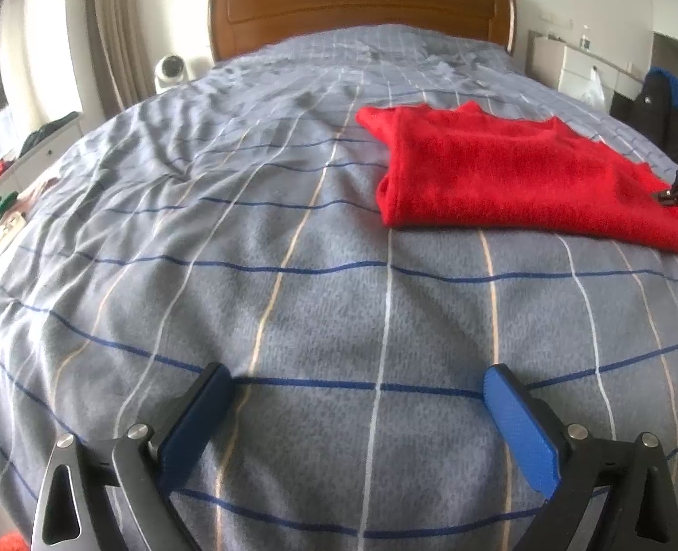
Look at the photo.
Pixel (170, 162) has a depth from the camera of twenty-five centimetres.
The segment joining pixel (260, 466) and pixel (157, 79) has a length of two hundred nineteen centimetres.
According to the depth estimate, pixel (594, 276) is eleven centimetres from the camera.
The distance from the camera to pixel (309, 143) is twenty-four centimetres.
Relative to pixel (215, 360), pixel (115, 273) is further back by four centimetres.
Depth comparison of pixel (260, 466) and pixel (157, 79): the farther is pixel (157, 79).
